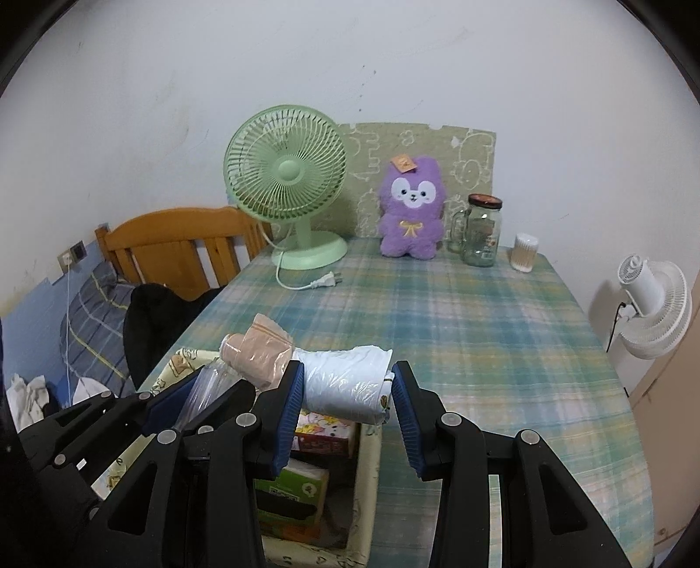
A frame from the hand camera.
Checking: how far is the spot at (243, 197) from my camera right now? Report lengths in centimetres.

Its depth is about 41.9 cm.

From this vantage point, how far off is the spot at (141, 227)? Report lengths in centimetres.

75.4 cm or so.

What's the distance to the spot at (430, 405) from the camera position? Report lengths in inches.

Looks like 3.4 in.

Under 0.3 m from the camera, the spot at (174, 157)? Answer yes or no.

no

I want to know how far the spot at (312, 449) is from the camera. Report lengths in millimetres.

The depth is 178 mm.

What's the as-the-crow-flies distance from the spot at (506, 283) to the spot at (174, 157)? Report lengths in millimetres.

My estimate is 936 mm.

